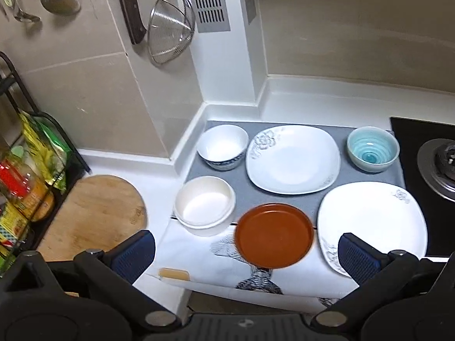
To bring the teal bowl @ (373,148) to the round wooden board @ (94,212), is the motion to the right or to the left in the image? left
Is the brown plate @ (274,236) small enough across to fit between gripper fingers set to 0.09 m? Reply YES or NO. NO.
in the frame, does the teal bowl @ (373,148) sit left or right of the cream bowl @ (204,205)? right
Toward the brown plate @ (274,236): must the round wooden board @ (94,212) shift left or right in the frame? right
